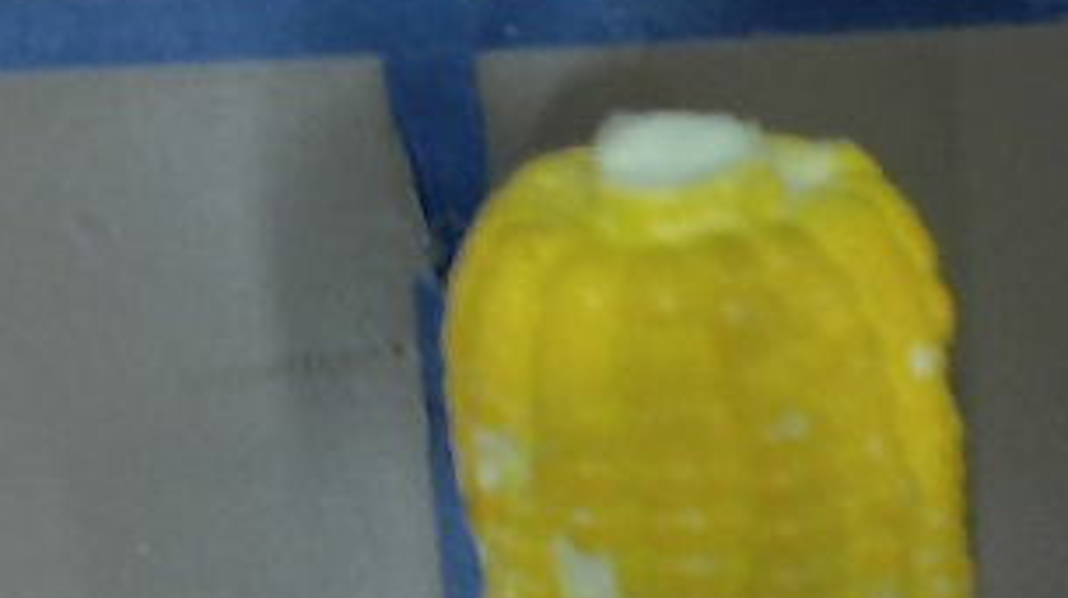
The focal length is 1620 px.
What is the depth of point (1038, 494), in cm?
19.6
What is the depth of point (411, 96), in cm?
17.5
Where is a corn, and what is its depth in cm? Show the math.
Position in the image: (719, 557)
Edges: (484, 585), (966, 551)
Apparent size = sqrt((966 - 484)^2 + (585 - 551)^2) = 483 px
Actual size: about 4.5 cm
Distance = focal length * actual size / apparent size = 1620 * 4.5 / 483 = 15.1 cm
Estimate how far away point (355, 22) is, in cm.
17.2
